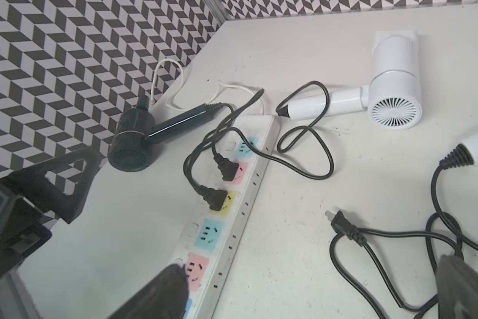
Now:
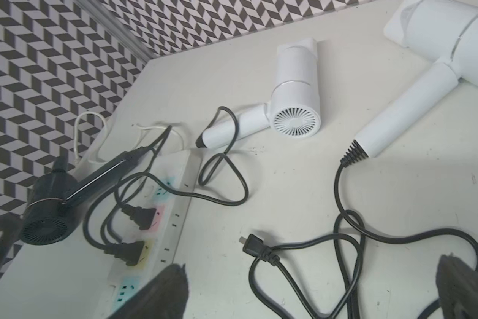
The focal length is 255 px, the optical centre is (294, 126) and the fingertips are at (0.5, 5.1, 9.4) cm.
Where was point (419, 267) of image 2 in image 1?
out of view
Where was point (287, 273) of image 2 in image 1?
[375, 257]
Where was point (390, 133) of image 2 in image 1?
out of view
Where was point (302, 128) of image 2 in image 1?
[399, 119]
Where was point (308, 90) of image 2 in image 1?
[415, 83]
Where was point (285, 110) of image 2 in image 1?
[391, 98]
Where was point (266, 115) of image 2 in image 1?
[361, 99]
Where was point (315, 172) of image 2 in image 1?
[405, 166]
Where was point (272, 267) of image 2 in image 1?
[357, 247]
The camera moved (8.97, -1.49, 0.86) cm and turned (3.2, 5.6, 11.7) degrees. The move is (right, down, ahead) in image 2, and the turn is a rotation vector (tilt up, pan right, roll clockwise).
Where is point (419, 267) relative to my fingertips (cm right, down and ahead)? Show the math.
In image 1: out of view, so can't triangulate
Depth ≈ 22.5 cm
Right of the camera ≈ 10.9 cm
Down from the camera ≈ 11.6 cm
Offset = (right, down, depth) − fingertips = (10.9, 11.6, 22.5) − (0.5, 5.1, 9.4) = (10.4, 6.5, 13.1) cm
Between the fingers? no
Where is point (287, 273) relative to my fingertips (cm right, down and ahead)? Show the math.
In image 1: (375, 257)
Lens distortion: small
Corrected for the turn = (375, 257) rotated by (-3.2, -5.6, -11.7) degrees = (376, 254)
Disparity in x = 376 − 287 = 89 px
Pixels from centre = 376 − 294 = 82 px
Depth = (focal length × move right − pixels from centre × move ahead) ÷ disparity = (255 × 8.97 − 82 × 0.86) ÷ 89 = (2287.35 − 70.52) ÷ 89 = 2216.83 ÷ 89 = 24.9 cm
Right of the camera ≈ -0.7 cm
Down from the camera ≈ 13.4 cm
Offset = (right, down, depth) − fingertips = (-0.7, 13.4, 24.9) − (0.5, 5.1, 9.4) = (-1.2, 8.3, 15.5) cm
Between the fingers? no
